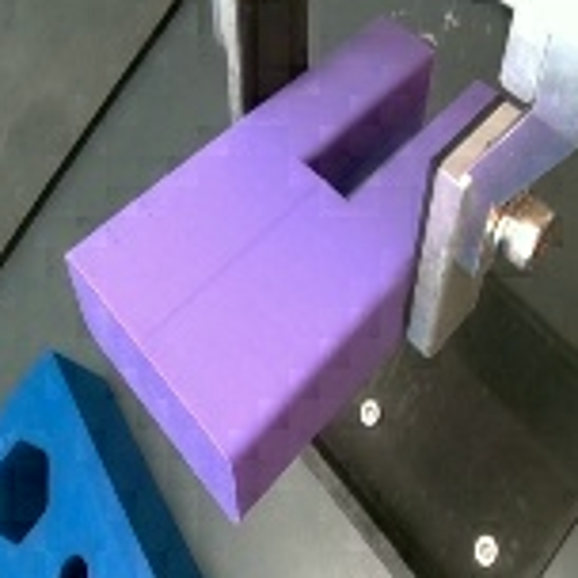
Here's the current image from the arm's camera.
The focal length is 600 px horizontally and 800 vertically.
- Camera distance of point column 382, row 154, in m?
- approximately 0.171 m
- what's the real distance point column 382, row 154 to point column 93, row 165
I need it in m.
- approximately 0.322 m
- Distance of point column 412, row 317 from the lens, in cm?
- approximately 13.6 cm
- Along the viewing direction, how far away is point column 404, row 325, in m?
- approximately 0.143 m
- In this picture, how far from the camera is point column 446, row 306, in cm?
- approximately 13.0 cm
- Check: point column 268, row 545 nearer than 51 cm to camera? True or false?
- true
